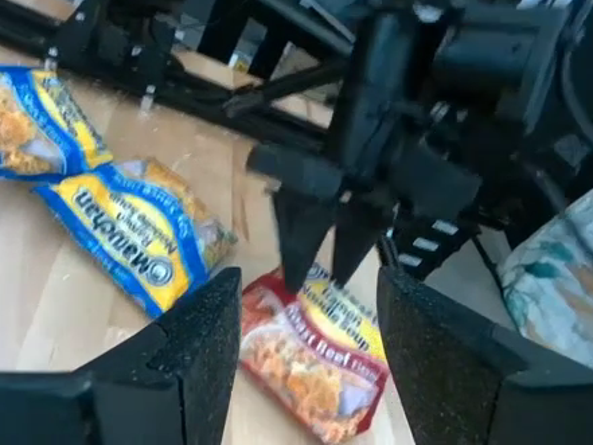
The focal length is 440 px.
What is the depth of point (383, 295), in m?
0.100
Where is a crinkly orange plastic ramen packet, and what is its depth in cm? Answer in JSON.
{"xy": [312, 356], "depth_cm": 32.6}
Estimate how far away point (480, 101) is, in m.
0.278
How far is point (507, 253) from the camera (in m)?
2.620
